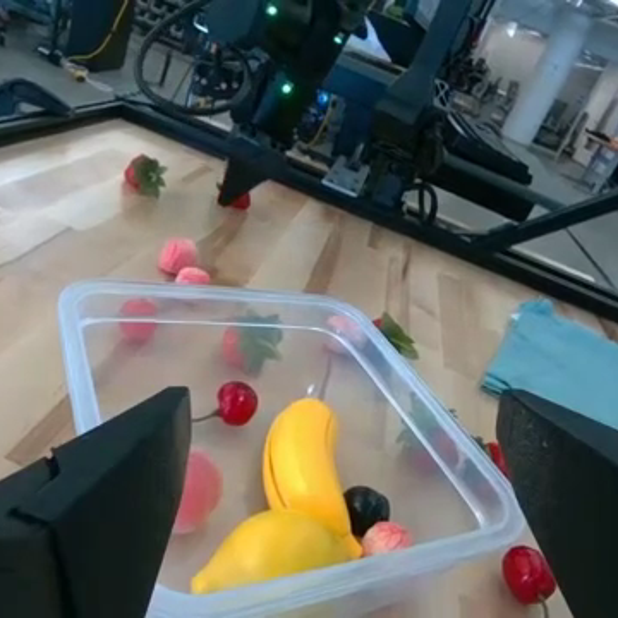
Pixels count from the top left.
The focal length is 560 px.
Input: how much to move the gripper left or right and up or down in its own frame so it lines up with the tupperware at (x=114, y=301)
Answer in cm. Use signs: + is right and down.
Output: [-9.7, 2.9]
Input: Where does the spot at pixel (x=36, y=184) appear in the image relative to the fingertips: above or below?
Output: above
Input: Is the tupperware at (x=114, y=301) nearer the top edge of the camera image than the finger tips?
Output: yes
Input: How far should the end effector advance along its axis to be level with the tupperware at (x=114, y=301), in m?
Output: 0.153
